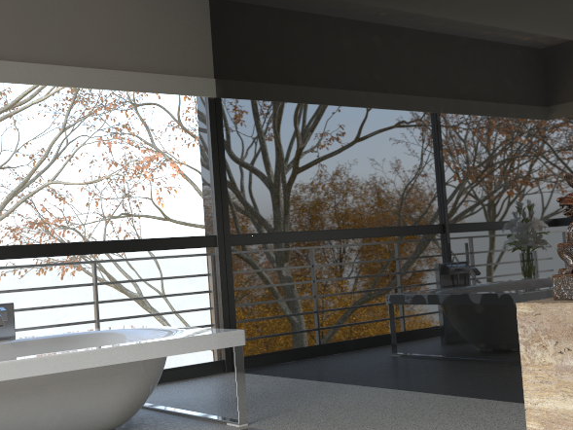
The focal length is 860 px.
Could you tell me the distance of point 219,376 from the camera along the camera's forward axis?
6629 mm

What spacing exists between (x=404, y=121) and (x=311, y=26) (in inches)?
44.4

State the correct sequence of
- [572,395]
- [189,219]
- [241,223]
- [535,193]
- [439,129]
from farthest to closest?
[189,219] → [241,223] → [439,129] → [535,193] → [572,395]

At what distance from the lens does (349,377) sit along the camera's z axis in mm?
5720

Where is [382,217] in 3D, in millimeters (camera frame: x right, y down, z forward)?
(607, 15, 5431)

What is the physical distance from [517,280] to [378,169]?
1.23 meters

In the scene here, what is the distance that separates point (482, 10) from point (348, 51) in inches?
43.6

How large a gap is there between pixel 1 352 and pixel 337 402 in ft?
6.41

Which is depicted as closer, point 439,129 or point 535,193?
point 535,193

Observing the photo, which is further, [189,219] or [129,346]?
[189,219]

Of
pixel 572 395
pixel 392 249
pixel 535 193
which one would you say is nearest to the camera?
pixel 572 395

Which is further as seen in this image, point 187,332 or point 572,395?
point 187,332

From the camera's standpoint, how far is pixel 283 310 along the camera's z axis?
6.27 metres

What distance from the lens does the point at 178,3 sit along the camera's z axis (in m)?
6.76

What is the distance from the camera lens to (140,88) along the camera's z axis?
6.48 metres

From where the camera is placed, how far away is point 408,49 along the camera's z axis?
5.22 metres

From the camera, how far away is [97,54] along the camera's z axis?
6297 mm

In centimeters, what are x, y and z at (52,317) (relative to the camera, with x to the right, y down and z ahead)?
(-203, 89, 752)

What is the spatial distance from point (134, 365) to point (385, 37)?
2.52 metres

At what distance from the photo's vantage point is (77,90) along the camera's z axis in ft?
62.1

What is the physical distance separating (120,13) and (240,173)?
150 cm

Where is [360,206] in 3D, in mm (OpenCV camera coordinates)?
(480, -54, 5592)

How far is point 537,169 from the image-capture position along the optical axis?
14.8 ft
